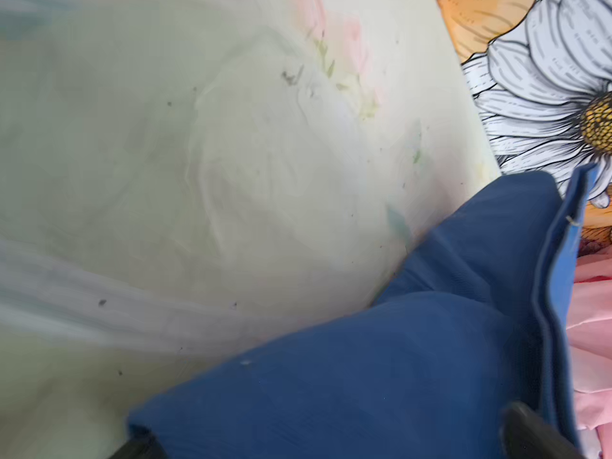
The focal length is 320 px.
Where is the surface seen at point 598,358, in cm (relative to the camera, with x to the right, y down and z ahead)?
(40.1, 16.5, 38.8)

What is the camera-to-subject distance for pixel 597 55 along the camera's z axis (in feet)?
0.943

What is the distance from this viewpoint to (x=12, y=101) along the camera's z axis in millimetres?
98

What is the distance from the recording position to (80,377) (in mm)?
105

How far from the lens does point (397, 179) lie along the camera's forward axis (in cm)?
22.6

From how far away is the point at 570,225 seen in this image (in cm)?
16.5

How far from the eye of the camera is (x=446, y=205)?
11.18 inches

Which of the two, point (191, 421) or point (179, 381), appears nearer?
point (191, 421)

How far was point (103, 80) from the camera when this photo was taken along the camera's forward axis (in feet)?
0.365

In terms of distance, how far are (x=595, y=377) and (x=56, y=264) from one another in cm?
55.9

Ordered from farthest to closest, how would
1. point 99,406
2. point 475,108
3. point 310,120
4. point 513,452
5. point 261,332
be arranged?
point 475,108
point 310,120
point 261,332
point 99,406
point 513,452

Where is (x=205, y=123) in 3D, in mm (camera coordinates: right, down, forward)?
(-38, -38, 133)

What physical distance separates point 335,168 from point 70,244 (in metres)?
0.122

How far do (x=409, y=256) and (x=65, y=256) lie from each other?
197 millimetres

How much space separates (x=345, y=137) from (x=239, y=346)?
0.120 meters

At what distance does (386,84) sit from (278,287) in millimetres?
151

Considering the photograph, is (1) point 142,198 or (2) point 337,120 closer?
(1) point 142,198

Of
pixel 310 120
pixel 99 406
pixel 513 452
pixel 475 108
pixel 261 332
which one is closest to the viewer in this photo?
pixel 513 452

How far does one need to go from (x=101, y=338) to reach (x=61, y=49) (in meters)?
0.081

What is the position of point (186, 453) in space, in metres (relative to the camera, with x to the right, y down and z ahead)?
(-0.028, 0.051, 0.081)

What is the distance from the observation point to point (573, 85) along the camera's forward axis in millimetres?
319

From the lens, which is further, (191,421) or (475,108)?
(475,108)

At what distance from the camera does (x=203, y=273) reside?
0.131 metres
